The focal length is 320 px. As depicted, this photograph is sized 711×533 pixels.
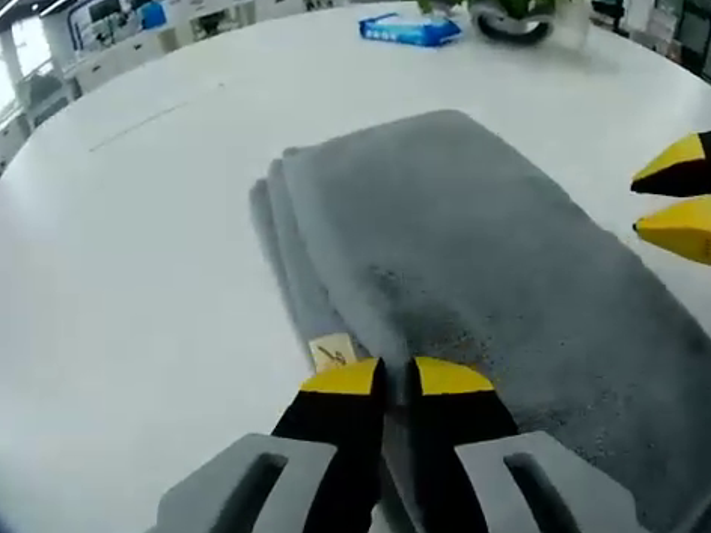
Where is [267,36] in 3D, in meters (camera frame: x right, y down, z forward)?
(-0.222, -0.518, 0.579)

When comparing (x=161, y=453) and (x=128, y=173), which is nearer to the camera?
(x=161, y=453)

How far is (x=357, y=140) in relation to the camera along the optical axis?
21.9 centimetres

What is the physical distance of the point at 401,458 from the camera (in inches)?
4.06

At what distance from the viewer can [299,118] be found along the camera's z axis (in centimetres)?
28.9

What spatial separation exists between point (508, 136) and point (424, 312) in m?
0.206

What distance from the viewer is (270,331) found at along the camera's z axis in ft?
0.512

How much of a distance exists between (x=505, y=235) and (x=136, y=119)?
508mm

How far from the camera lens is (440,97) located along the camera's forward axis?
30.0 centimetres

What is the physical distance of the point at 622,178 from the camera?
202 millimetres

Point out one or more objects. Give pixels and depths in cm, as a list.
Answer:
- blue packet (410, 27): 42.2 cm

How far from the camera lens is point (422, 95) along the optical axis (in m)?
0.302

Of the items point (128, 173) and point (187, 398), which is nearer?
point (187, 398)

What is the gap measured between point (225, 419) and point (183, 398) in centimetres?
2.7

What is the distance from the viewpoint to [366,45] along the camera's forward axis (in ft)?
1.466

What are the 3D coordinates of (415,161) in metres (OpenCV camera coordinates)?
(0.039, -0.068, 0.198)

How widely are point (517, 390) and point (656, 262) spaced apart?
0.158m

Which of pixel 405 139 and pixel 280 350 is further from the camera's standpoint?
pixel 405 139
